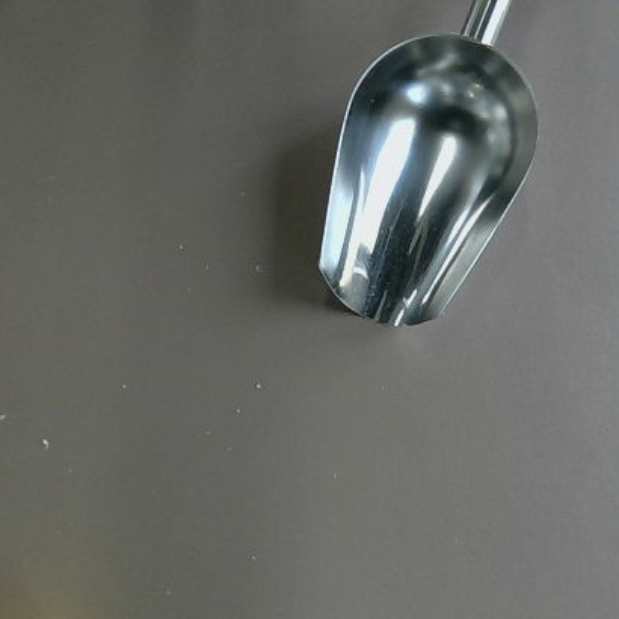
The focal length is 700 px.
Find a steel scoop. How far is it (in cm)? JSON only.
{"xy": [438, 139], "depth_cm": 36.9}
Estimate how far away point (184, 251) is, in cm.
38.1
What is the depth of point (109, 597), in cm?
35.4
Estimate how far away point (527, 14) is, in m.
0.404
